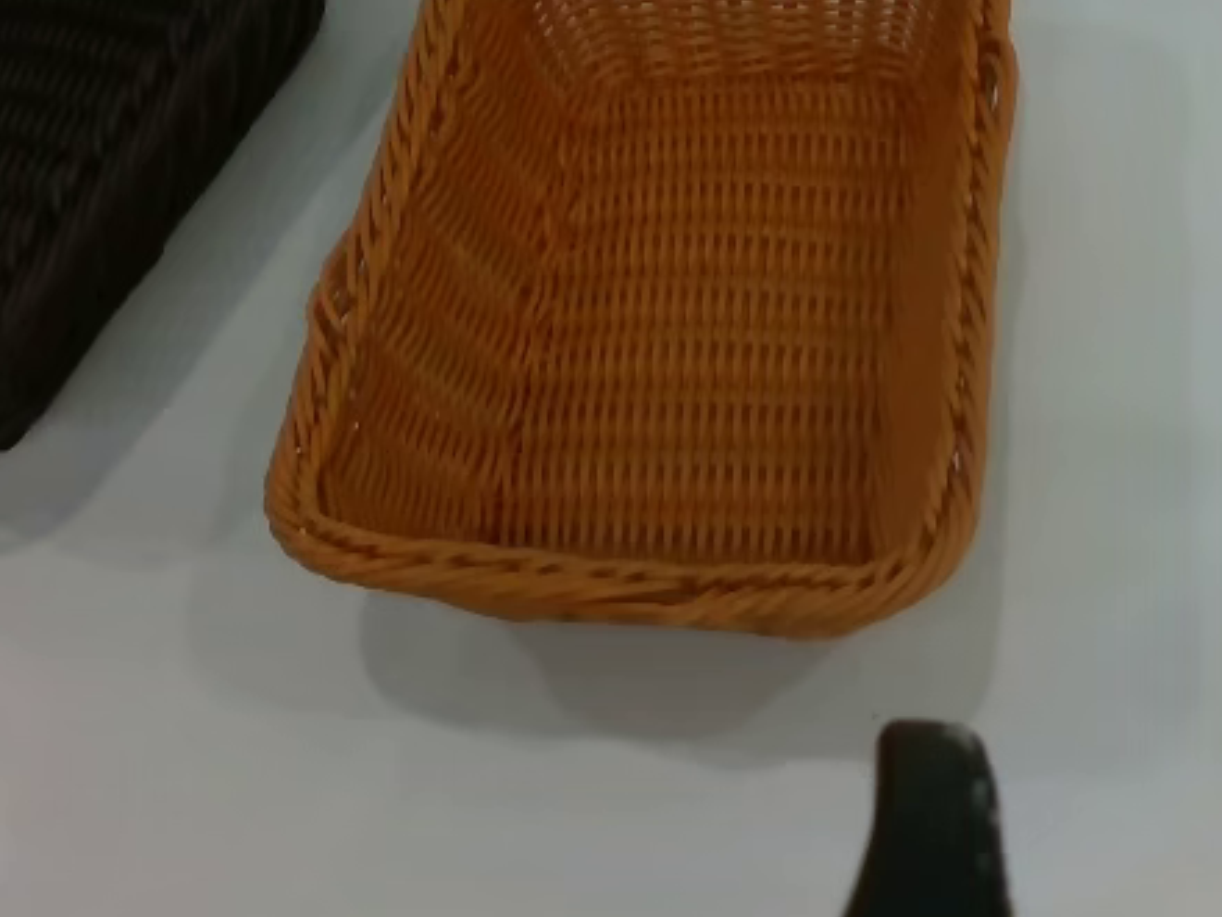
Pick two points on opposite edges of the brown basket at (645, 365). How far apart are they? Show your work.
Real size ≈ 18.7 cm
Opposite edges: (365, 195), (996, 249)
Size in the image = √((996 − 365)² + (249 − 195)²) = 633 px
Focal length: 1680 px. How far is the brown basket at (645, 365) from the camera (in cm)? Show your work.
Distance from the camera = focal length × real size / size in the image = 1680 × 18.7 / 633 = 49.6 cm
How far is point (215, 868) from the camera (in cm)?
48.9
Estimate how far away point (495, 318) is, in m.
0.548
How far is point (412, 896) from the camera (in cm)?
47.8
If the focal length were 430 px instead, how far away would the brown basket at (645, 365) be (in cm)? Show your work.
Distance from the camera = focal length × real size / size in the image = 430 × 18.7 / 633 = 12.7 cm
